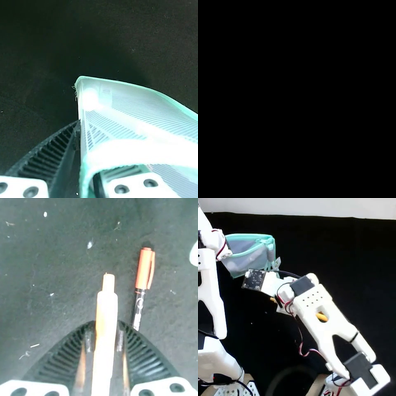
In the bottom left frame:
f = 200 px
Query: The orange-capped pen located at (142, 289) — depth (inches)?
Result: 8.3 in
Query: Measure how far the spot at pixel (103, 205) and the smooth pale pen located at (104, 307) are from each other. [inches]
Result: 4.6 in
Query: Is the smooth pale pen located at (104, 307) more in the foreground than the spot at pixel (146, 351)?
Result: nope
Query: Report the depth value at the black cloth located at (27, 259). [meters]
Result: 0.193 m
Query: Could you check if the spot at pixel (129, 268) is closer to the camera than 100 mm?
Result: nope
